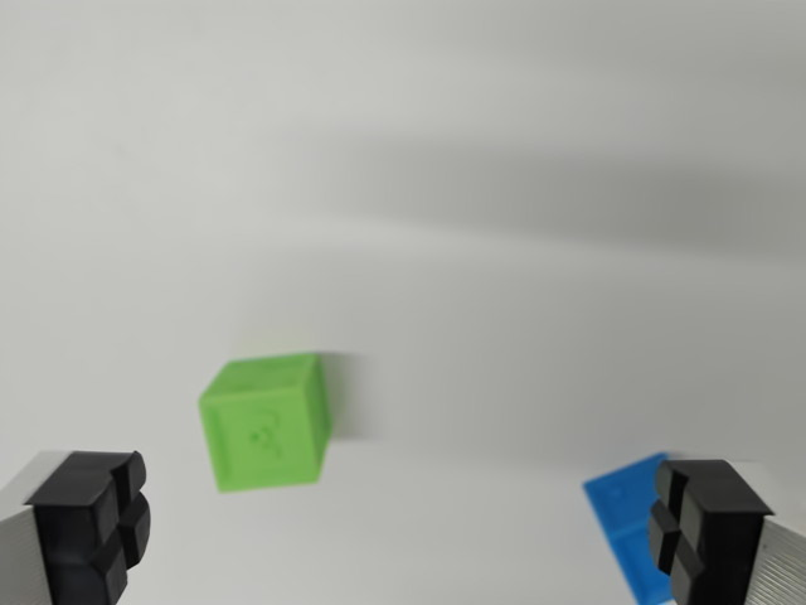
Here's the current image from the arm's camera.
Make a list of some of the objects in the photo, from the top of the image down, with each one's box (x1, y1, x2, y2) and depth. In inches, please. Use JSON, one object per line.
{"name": "green cube block", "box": [199, 354, 331, 492], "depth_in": 12.9}
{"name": "blue block", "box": [584, 454, 671, 605], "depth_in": 14.4}

